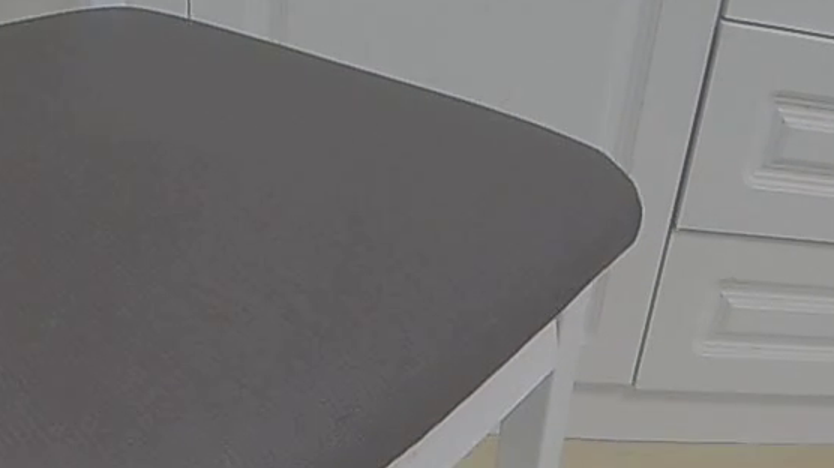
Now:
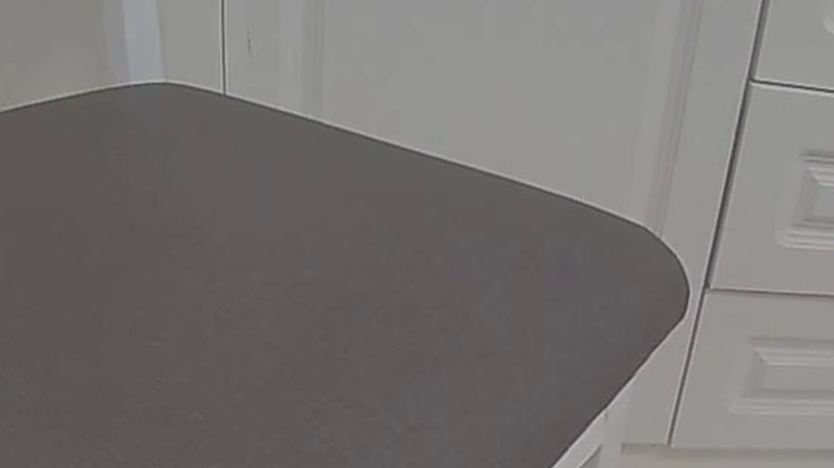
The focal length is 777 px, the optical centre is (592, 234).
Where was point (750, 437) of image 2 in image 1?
[714, 379]
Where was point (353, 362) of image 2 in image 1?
[290, 269]
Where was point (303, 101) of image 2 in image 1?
[269, 30]
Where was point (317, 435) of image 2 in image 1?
[248, 337]
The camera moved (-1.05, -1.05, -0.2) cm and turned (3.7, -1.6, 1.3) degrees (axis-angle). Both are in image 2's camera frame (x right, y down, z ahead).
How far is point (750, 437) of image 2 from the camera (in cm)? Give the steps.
Same point in image 1: (714, 379)
Lens distortion: small
Without the rotation = (714, 379) rotated by (-3.7, 1.6, -1.3) degrees = (742, 429)
Shift in x = 742 - 750 = -8 px, too small to triangulate
Depth by eye ≈ 75.1 cm
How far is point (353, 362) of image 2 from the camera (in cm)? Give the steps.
Same point in image 1: (290, 269)
Lens distortion: too large to triangulate
Depth by eye ≈ 20.7 cm
